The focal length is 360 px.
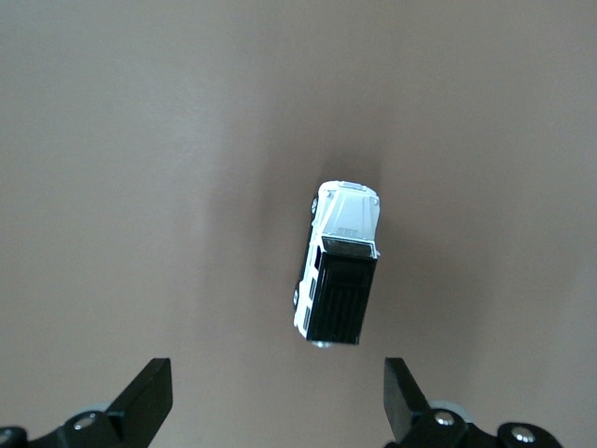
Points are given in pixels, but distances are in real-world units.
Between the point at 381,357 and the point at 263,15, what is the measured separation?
31.0 centimetres

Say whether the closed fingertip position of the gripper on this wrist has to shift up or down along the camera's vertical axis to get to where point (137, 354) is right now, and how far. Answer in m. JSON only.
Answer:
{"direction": "down", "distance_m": 0.045}

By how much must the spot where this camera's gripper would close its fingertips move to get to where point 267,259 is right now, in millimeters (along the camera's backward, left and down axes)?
(-143, 19, -35)

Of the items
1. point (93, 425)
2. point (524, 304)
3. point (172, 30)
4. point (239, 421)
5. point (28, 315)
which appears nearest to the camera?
point (93, 425)

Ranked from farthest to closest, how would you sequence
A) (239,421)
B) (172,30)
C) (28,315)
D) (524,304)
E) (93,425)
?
1. (524,304)
2. (239,421)
3. (28,315)
4. (172,30)
5. (93,425)

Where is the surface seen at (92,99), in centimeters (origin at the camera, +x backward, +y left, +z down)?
(-26.5, 15.4, -9.5)

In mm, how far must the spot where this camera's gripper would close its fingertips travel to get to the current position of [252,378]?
181

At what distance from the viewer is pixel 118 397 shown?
0.118 metres

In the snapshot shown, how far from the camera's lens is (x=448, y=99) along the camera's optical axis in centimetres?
30.4

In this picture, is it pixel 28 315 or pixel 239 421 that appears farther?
pixel 239 421

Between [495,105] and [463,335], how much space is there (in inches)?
8.44

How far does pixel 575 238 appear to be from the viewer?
0.348 meters

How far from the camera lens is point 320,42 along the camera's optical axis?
28.1 centimetres

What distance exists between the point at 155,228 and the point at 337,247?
0.146 metres

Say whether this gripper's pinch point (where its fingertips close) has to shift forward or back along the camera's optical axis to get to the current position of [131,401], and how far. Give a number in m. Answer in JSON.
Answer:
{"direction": "back", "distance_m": 0.048}

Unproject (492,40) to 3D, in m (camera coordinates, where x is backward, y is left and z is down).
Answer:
(-0.300, -0.160, -0.157)

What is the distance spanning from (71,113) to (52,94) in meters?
0.017

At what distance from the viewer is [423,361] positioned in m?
0.349

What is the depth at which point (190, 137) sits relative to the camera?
0.918 ft

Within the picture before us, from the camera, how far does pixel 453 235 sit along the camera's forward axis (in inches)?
12.94

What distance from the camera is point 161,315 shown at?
0.302 meters

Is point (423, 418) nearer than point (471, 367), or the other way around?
point (423, 418)

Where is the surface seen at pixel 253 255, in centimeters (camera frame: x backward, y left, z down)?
(-30.5, 4.0, 2.3)

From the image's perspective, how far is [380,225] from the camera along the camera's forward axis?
317 millimetres

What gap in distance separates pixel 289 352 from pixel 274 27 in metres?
0.270

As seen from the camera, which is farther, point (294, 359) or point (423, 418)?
point (294, 359)

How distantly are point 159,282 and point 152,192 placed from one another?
74 millimetres
